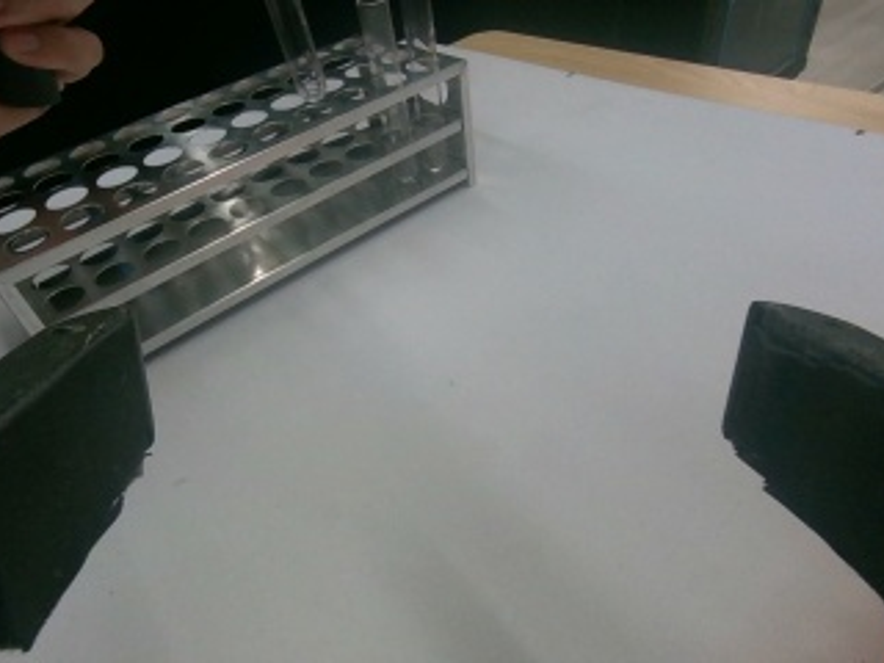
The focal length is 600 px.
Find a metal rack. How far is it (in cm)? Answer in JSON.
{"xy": [203, 227], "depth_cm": 28.7}
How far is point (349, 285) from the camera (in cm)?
30.5
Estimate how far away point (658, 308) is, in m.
0.258
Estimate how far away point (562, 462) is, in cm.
21.0
